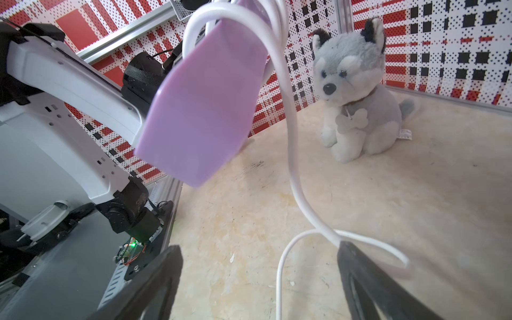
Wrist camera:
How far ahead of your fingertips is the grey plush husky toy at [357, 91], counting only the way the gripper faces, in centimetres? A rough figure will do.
25 cm

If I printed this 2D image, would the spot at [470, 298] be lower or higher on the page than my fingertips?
Lower

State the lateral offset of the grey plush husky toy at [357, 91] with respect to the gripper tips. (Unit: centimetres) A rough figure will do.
Right 16 cm

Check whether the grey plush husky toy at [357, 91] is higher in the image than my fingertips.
Yes

